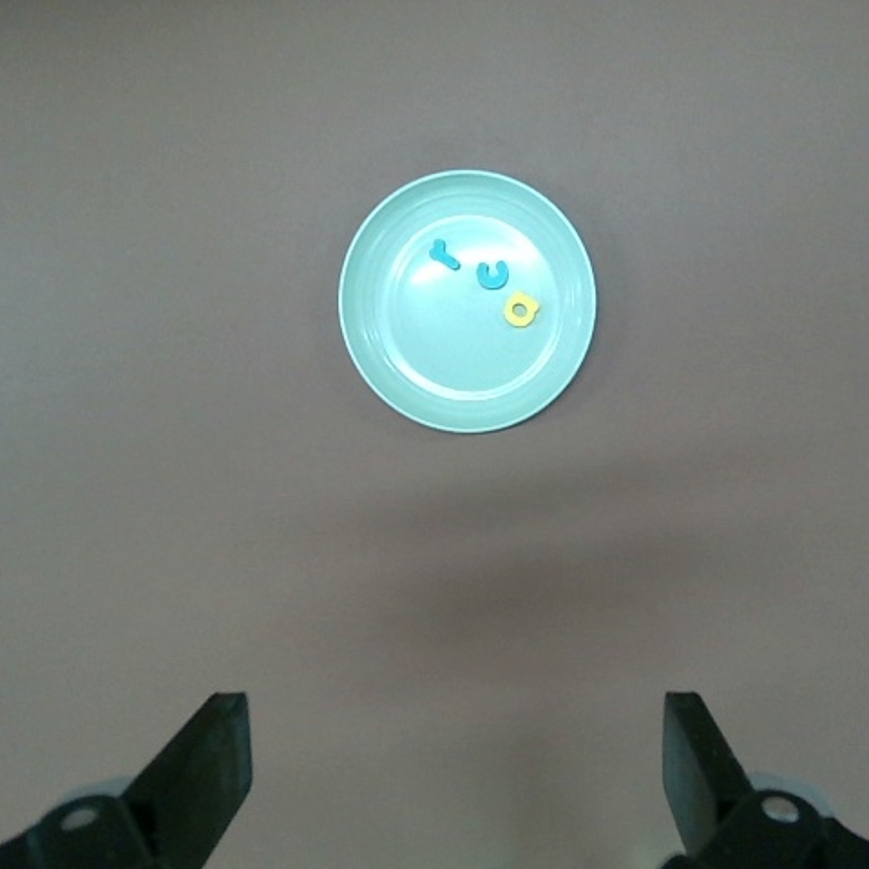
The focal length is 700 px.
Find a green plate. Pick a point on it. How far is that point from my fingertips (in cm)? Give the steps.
Where the fingertips would meet: at (459, 707), depth ≈ 16.4 cm
Green plate: at (444, 344), depth ≈ 55.9 cm
Ahead = object depth - fingertip depth = 55.9 - 16.4 = 39.5 cm
Right of the fingertips ≈ -3.7 cm
Down from the fingertips ≈ -14.0 cm
Total distance = sqrt(ahead^2 + right^2 + down^2) = sqrt(39.5^2 + (-3.7)^2 + (-14.0)^2) = 42.1 cm
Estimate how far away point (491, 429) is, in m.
0.572
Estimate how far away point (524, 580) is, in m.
0.598
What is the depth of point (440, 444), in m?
0.580
